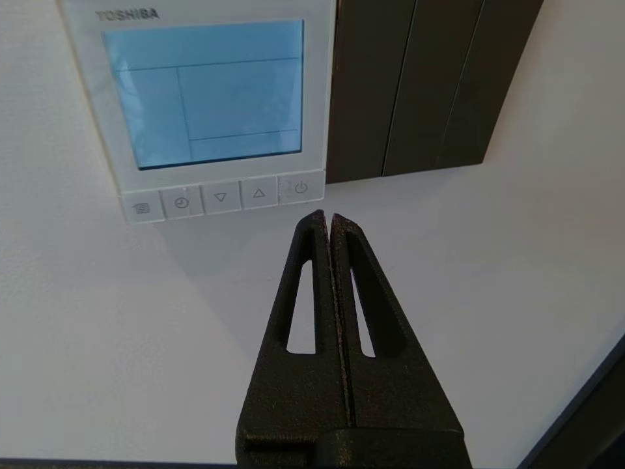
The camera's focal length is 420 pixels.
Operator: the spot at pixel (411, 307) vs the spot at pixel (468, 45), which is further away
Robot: The spot at pixel (411, 307).
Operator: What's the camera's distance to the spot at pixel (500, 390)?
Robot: Approximately 16.6 in.
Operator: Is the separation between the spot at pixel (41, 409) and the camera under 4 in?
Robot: Nope.
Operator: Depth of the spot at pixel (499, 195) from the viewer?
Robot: Approximately 9.6 in.
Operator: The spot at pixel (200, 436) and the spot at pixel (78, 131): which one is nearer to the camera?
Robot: The spot at pixel (78, 131).
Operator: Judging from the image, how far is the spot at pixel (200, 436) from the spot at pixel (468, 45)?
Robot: Approximately 11.8 in.
